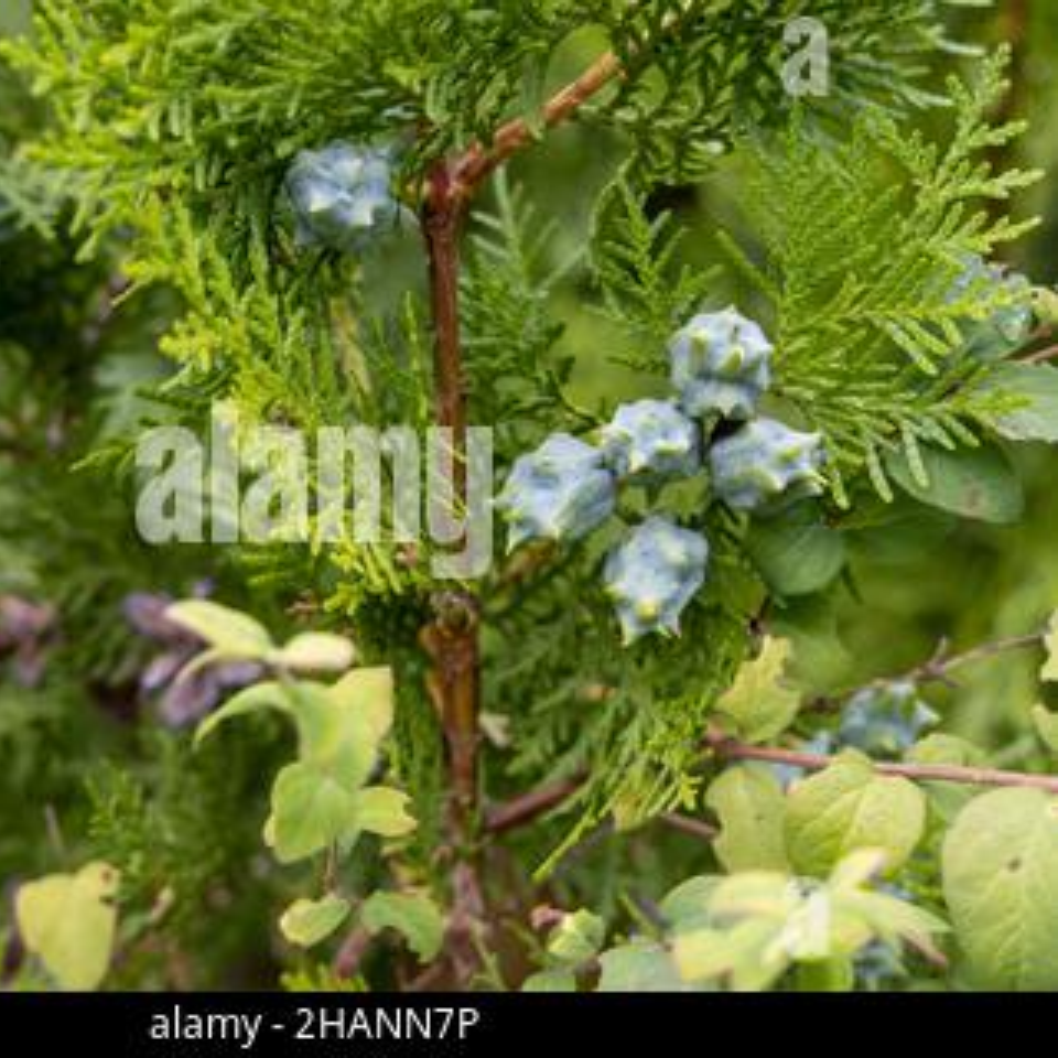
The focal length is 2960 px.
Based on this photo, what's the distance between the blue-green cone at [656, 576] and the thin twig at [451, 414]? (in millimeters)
approx. 42 millimeters
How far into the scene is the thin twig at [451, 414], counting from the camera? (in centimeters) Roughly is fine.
approx. 47 centimeters
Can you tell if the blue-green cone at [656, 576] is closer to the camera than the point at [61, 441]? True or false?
true
